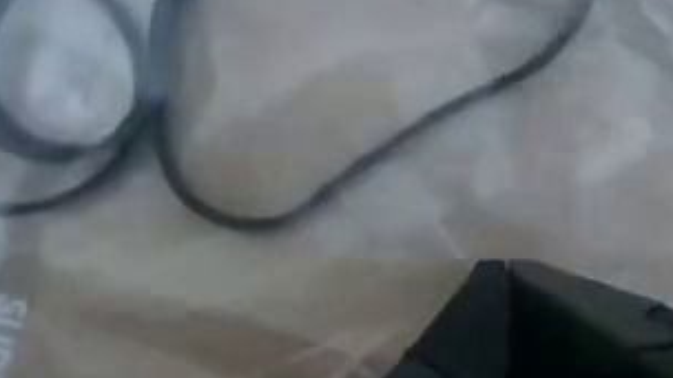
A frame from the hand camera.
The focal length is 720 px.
Operator: what depth is the spot at pixel (384, 113) at
Robot: About 0.112 m from the camera.
Operator: Report the depth value at the spot at pixel (255, 120).
Robot: Around 0.112 m.
Operator: Is the spot at pixel (364, 56) less than 0.08 m out from the lens?
Robot: No
